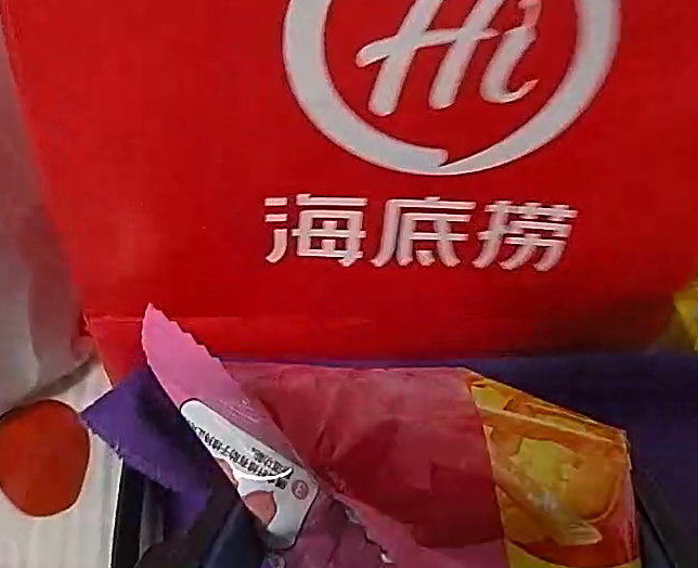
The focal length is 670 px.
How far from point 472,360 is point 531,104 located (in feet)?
0.34

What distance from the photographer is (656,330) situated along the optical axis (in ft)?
0.81

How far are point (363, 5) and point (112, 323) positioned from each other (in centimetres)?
13.7

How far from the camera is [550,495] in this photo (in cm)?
8.6

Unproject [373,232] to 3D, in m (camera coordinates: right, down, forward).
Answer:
(0.007, -0.015, 0.200)

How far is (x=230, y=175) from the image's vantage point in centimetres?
18.1

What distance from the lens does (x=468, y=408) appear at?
0.308 ft

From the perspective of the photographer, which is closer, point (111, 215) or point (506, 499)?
point (506, 499)

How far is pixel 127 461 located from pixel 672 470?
204 mm

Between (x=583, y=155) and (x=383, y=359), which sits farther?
(x=383, y=359)

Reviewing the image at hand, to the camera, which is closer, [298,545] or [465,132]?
[298,545]

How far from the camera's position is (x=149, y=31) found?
146 mm

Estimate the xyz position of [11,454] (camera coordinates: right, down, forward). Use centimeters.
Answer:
(-13.5, 6.5, 23.3)

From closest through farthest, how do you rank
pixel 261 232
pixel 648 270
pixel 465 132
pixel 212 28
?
pixel 212 28
pixel 465 132
pixel 261 232
pixel 648 270

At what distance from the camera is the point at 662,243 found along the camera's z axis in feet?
0.69

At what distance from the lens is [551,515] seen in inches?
3.31

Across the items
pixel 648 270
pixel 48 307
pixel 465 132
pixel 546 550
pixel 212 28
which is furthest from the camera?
pixel 48 307

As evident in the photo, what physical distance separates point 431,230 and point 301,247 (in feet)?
0.13

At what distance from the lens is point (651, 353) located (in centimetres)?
24.3

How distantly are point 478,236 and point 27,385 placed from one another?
17.9 centimetres

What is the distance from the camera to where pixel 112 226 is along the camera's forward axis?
0.19 meters

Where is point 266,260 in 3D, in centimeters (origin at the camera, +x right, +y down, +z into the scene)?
(-2.6, -0.7, 20.6)

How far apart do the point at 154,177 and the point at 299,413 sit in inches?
4.10
